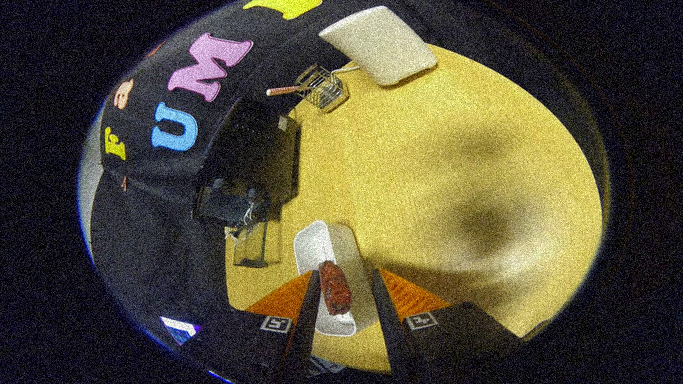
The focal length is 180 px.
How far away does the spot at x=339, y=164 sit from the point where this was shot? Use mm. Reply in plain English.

Roughly 293 mm from the viewpoint.

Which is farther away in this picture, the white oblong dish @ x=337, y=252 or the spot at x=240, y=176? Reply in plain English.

It would be the spot at x=240, y=176.

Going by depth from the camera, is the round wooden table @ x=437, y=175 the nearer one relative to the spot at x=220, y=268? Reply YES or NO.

YES

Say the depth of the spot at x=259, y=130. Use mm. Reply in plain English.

It's about 337 mm away.

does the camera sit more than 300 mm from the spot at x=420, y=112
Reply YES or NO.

NO

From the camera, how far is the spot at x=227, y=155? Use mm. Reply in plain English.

Looks like 263 mm.

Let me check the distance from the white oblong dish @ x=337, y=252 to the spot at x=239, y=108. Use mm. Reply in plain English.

Somewhere around 389 mm.

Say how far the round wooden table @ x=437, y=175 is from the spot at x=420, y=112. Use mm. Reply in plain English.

Around 108 mm, point to point.

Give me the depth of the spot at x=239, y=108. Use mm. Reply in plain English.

I'd estimate 318 mm.

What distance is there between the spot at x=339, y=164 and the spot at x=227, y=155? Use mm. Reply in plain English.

My estimate is 195 mm.

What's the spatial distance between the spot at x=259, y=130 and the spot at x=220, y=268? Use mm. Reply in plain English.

Close to 1225 mm.

